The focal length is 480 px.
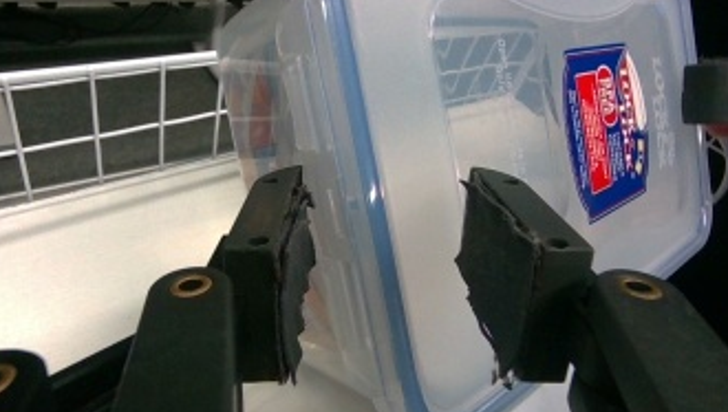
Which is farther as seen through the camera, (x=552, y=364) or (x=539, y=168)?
(x=539, y=168)

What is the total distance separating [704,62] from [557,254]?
0.573 feet

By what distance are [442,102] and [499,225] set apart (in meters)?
0.036

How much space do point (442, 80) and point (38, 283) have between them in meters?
0.146

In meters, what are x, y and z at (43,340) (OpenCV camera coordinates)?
(-0.103, 0.043, 0.149)

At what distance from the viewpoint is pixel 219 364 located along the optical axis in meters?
0.056

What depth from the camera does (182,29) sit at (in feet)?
6.650

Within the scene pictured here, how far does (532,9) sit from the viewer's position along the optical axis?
0.138m

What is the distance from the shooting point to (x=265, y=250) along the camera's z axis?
7.4 centimetres

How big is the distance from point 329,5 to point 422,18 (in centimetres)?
2.3

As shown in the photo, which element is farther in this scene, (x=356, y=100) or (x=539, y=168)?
(x=539, y=168)

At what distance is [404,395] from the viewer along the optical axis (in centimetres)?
9.6

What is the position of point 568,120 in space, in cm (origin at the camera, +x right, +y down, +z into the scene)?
(6.8, -2.9, 16.3)

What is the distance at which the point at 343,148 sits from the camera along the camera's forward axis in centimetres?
9.2

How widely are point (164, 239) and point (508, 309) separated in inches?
5.69

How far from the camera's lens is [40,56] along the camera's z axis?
63.82 inches

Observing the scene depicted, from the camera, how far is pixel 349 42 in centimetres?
9.0

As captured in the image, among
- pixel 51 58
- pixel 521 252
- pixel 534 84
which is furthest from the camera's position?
pixel 51 58

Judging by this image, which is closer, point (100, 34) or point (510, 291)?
point (510, 291)

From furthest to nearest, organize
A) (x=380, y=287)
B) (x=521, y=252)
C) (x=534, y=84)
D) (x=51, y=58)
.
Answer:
(x=51, y=58)
(x=534, y=84)
(x=380, y=287)
(x=521, y=252)

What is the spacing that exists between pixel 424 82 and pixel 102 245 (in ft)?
0.440

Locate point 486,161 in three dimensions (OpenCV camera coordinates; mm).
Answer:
(31, -11, 122)

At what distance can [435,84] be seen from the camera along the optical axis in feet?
0.342
